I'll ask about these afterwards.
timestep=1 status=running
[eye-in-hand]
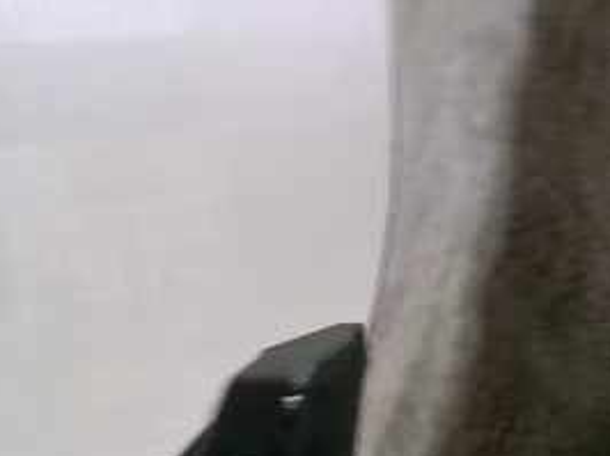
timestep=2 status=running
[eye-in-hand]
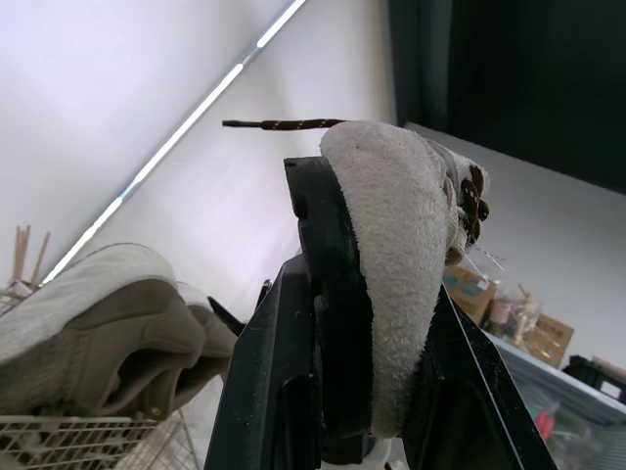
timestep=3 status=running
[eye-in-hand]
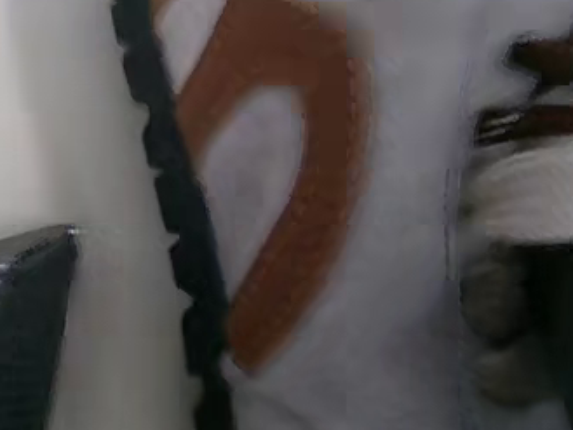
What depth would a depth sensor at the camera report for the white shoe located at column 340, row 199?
8.2 cm

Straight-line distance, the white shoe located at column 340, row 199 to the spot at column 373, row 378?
2.1 cm

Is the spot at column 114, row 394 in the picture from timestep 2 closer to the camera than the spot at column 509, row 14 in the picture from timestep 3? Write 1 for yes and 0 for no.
0

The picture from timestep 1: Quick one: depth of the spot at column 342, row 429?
8.8 cm

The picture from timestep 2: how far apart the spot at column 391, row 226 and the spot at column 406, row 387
2.7 cm

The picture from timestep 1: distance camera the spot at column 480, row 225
9.8 cm

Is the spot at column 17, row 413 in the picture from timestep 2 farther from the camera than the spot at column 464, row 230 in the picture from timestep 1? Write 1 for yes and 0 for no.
1

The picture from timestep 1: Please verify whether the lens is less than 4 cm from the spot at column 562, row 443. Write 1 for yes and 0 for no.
0

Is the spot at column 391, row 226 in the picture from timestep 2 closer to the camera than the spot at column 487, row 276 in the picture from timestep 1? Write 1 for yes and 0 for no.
1

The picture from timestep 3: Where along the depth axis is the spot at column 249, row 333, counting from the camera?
9.0 cm

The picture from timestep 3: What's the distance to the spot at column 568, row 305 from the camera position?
8.7 cm

